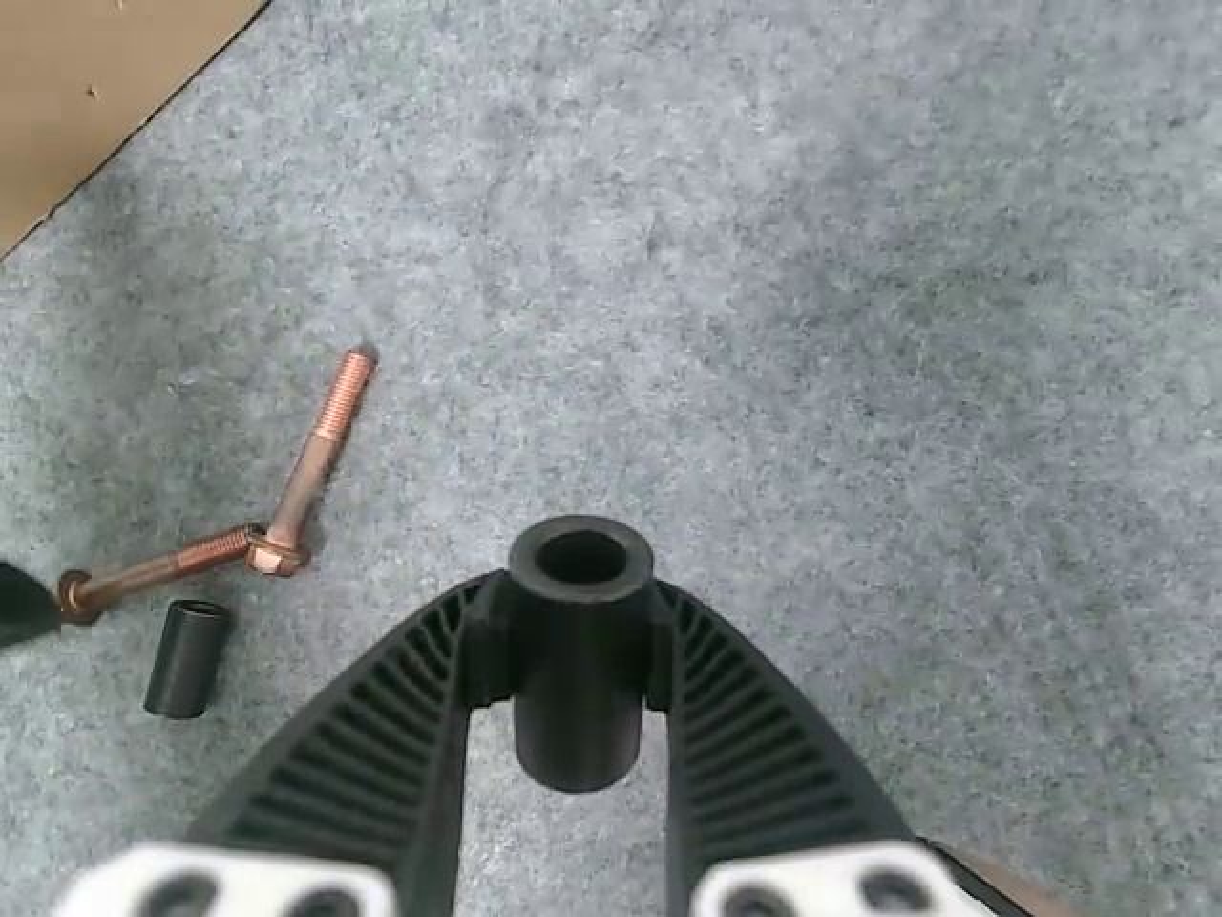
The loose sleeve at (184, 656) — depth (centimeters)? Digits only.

27.1

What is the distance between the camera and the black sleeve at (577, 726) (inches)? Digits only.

4.9

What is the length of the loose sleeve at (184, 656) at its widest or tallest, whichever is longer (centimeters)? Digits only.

3.8

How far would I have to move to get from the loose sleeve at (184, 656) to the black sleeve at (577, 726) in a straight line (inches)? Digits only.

7.8

